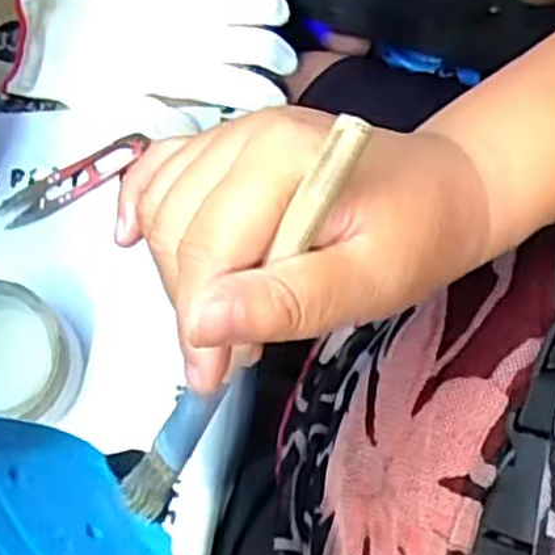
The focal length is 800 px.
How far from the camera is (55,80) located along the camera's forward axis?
0.54m

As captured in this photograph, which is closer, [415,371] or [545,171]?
[545,171]

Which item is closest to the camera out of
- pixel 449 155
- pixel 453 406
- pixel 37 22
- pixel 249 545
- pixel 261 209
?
pixel 261 209

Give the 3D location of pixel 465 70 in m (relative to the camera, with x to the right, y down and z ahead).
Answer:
(0.193, -0.213, 0.814)

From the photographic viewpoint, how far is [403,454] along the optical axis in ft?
1.01

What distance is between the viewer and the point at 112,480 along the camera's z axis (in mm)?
282

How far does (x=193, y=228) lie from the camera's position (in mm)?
230

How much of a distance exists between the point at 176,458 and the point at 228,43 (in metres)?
0.35

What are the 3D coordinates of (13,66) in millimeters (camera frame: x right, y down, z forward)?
(-180, -144, 542)

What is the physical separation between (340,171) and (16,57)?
40.4cm

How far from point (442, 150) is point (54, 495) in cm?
16.7

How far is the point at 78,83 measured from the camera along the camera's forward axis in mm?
536

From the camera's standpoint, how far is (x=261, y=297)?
0.22m

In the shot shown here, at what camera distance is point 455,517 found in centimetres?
28.2

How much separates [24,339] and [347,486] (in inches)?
9.04

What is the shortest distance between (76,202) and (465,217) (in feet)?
1.06

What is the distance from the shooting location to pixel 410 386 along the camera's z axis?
321 mm

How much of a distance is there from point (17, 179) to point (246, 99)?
160 mm

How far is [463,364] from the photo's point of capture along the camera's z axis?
1.000 ft

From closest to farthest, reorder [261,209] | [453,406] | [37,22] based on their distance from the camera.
[261,209] < [453,406] < [37,22]

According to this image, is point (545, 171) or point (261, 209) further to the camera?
point (545, 171)

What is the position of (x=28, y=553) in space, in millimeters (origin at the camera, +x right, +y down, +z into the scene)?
(-69, 76, 225)

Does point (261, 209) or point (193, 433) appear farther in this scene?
point (193, 433)
